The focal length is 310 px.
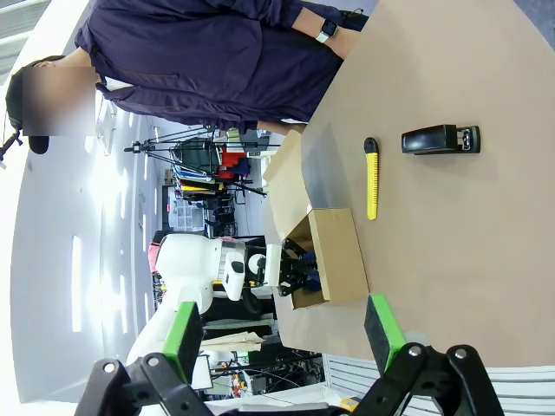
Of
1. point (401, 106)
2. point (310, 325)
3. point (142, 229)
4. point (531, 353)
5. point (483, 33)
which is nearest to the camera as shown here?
point (531, 353)

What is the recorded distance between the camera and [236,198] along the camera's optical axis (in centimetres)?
672.5

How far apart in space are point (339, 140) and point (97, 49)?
0.603 metres

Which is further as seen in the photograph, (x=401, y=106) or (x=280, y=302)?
(x=280, y=302)

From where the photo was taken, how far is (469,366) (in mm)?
81

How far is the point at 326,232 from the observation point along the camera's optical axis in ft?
1.963

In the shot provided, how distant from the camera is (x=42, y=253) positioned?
2340 mm

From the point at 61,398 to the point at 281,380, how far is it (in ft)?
8.042

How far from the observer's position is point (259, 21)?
617 mm

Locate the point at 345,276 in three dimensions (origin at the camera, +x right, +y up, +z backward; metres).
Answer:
(0.126, -0.117, -0.575)

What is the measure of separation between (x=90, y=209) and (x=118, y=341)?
2151 millimetres

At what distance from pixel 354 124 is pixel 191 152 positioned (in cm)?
441.0

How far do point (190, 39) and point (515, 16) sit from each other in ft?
1.994

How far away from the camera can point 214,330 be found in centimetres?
215.0

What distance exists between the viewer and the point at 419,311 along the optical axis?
17.16 inches

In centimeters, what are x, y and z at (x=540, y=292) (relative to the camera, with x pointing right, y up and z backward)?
(27.1, -8.1, -23.6)

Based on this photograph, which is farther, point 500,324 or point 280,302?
point 280,302

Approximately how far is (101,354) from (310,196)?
13.341 feet

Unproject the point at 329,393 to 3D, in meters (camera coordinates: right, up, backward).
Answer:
(0.186, -0.654, -1.016)

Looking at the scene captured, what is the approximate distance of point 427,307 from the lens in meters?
0.419

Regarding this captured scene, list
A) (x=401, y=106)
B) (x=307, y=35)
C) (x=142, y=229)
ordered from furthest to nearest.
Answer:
(x=142, y=229), (x=307, y=35), (x=401, y=106)

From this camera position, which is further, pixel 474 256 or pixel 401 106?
pixel 401 106

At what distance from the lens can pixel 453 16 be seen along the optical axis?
0.308 metres
